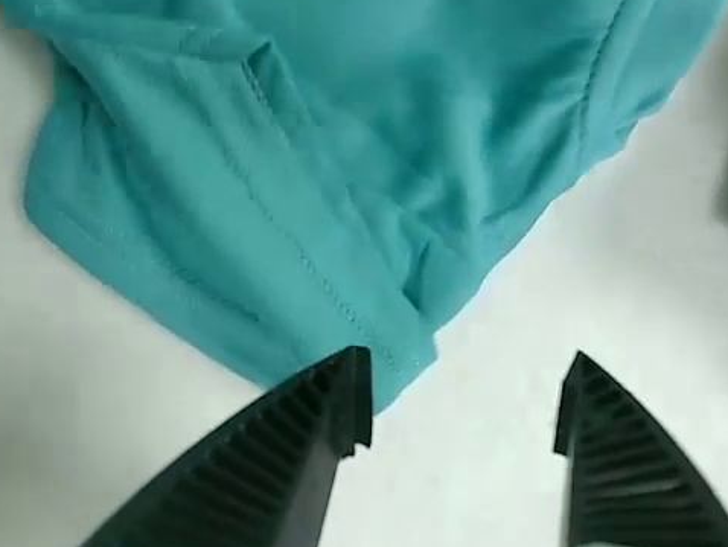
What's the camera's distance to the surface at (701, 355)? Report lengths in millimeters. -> 231 mm
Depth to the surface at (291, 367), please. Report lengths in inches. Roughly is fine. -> 9 in
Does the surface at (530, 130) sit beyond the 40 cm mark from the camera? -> No
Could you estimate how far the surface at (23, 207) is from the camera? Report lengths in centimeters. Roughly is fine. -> 21 cm
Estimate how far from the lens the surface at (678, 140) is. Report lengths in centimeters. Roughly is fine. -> 22 cm
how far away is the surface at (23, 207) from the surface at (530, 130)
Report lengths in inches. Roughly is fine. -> 6 in
